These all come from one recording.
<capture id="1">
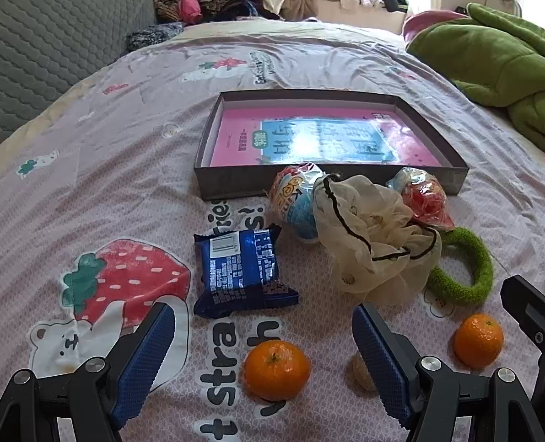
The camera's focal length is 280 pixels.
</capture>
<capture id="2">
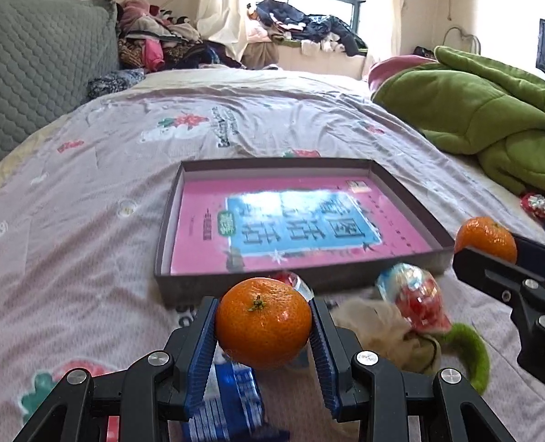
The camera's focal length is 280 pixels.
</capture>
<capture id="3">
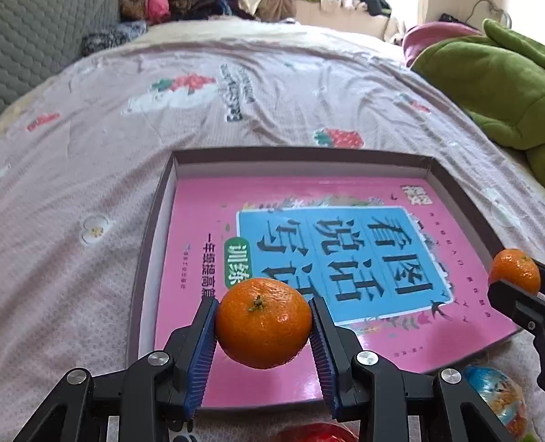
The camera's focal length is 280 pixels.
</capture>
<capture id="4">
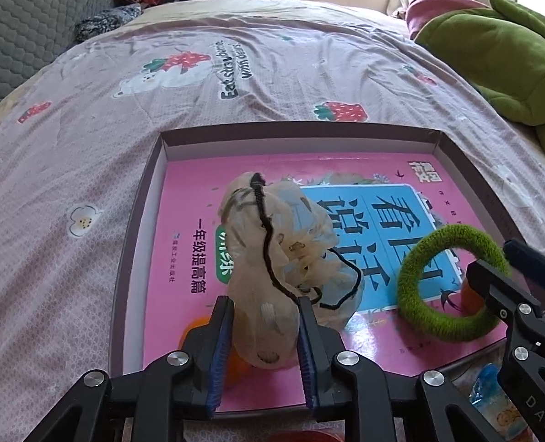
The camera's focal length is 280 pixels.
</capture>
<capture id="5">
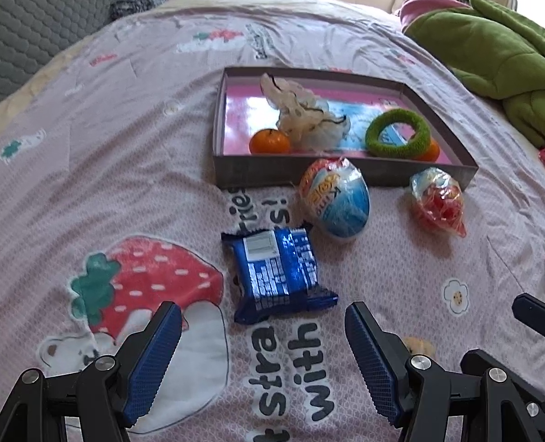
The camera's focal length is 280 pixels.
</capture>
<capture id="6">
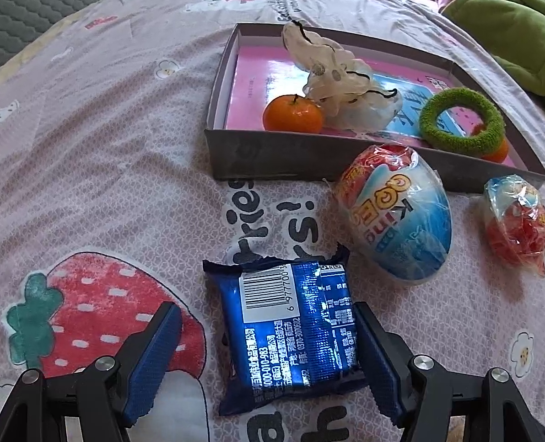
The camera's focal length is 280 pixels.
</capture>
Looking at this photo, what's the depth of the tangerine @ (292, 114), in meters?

0.166m.

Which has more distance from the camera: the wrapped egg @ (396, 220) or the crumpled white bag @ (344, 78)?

The crumpled white bag.

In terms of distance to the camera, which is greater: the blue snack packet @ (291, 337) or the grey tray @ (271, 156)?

The grey tray.

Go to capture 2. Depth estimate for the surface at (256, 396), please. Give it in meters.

0.141m.

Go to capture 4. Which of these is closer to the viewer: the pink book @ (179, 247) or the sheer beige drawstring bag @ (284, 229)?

The sheer beige drawstring bag.

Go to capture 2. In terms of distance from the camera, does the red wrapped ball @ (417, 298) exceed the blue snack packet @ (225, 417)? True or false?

True.

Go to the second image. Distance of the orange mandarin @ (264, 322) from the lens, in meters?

0.095m.

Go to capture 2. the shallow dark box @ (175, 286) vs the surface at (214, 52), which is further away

The surface at (214, 52).

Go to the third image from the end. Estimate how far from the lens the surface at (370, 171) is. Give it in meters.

0.253m.

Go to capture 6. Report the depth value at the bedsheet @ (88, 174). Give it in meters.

0.164m.

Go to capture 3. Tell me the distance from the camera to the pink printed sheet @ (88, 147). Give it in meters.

0.296m.

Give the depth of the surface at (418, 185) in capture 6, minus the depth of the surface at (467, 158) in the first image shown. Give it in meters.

-0.233m.

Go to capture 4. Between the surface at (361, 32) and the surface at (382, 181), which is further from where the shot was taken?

The surface at (361, 32).

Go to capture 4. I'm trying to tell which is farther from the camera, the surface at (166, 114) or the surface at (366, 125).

The surface at (166, 114).

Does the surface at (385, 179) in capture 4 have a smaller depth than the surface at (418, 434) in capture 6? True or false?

False.

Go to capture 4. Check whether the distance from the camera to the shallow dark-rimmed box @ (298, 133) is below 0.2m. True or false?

False.

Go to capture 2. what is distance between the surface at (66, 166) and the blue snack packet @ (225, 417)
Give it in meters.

0.489m.

